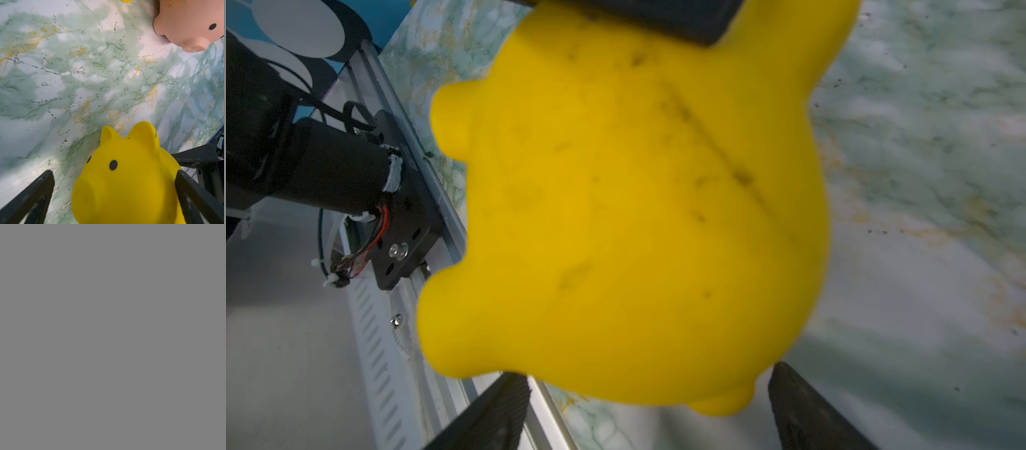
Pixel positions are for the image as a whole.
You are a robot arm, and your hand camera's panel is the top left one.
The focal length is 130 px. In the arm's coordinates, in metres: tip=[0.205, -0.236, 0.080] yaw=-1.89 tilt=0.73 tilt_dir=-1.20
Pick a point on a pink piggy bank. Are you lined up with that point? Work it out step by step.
Pink piggy bank: at (202, 23)
Going straight down, the gripper lands at: (112, 177)
Offset right in the picture ≈ 0.127 m
Offset up in the picture ≈ 0.142 m
Picture right, in the arm's axes = (cos(yaw), sin(yaw)) = (cos(-1.89), sin(-1.89)) = (-0.314, -0.949)
Picture up, in the arm's axes = (-sin(yaw), cos(yaw)) = (0.949, -0.314)
Move = offset right × picture right + offset up × picture up = 0.127 × (-0.314, -0.949) + 0.142 × (0.949, -0.314) = (0.095, -0.165) m
Target = tip + move = (0.205, -0.236) + (0.095, -0.165) = (0.300, -0.401) m
Distance to move = √(0.095² + (-0.165)²) = 0.190 m
Lined up (within 0.02 m)? 0.190 ≥ 0.02, so no
